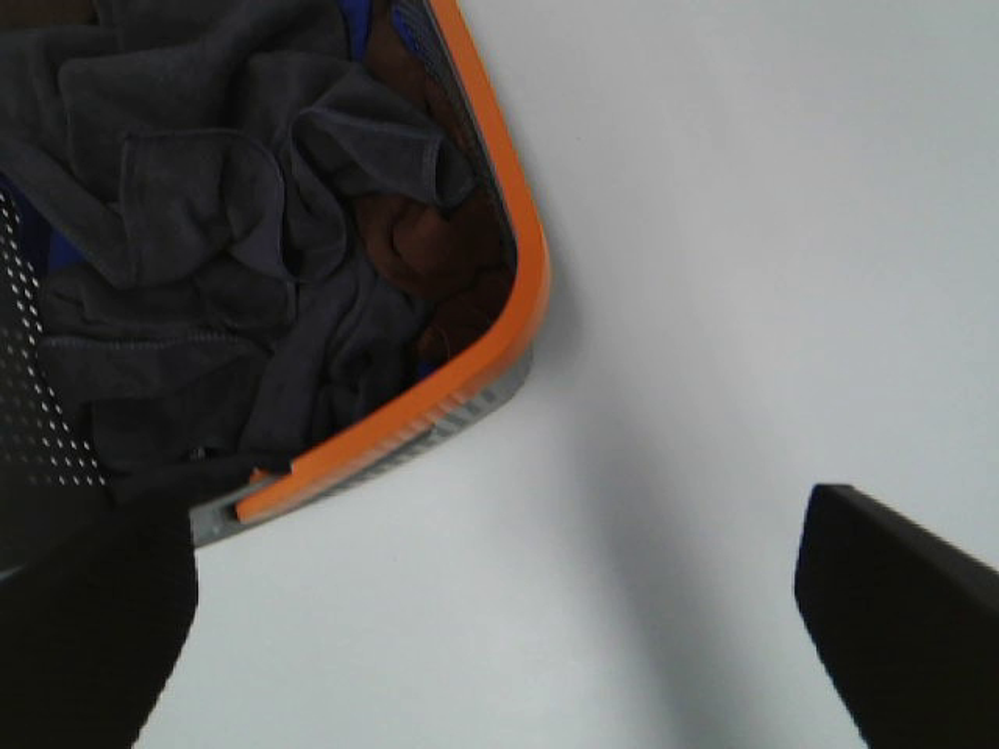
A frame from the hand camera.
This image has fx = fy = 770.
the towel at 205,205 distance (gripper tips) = 32cm
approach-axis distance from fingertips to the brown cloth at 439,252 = 26cm
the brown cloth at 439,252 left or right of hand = left
